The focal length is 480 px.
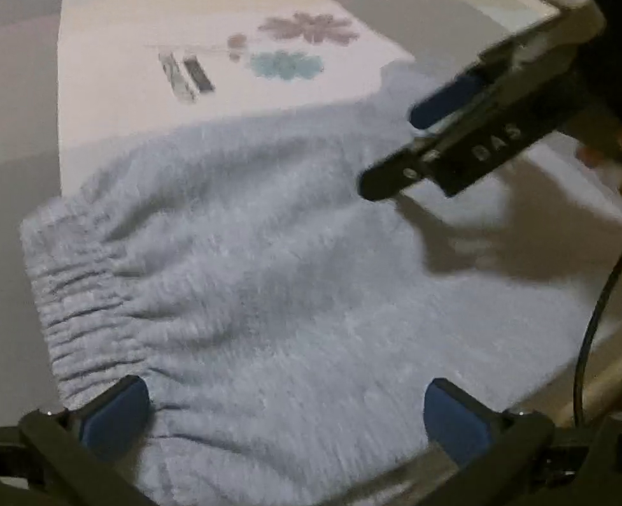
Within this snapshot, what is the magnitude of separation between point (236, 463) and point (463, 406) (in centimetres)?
7.5

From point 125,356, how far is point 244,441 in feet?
0.17

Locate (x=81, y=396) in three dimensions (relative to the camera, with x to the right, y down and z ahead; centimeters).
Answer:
(-7.8, 4.9, 14.4)

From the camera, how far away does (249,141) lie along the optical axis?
243mm

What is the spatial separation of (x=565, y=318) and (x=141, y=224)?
216 millimetres

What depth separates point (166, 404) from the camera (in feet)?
0.50

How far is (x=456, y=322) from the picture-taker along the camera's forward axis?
21.1 cm

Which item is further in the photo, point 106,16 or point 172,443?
point 106,16

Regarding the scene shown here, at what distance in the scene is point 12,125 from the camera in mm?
319

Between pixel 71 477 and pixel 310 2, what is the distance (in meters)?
0.62

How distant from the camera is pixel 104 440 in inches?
4.18

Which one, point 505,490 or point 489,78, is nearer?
point 505,490

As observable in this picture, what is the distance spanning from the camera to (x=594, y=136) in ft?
0.62

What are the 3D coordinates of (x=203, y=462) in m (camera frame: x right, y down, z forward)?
(-0.034, 0.067, 0.139)

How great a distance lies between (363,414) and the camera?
0.16 m

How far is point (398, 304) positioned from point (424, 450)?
0.08m

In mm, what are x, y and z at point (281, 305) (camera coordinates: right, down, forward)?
(-12, 22, 195)

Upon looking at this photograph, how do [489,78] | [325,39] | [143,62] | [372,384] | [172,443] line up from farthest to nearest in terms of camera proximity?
1. [325,39]
2. [143,62]
3. [489,78]
4. [372,384]
5. [172,443]

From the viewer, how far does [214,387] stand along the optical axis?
16.2 centimetres

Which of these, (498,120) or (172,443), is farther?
(498,120)

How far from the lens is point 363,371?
0.17 meters

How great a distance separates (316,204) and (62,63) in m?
0.34

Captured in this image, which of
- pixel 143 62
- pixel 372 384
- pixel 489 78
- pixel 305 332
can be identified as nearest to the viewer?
pixel 372 384
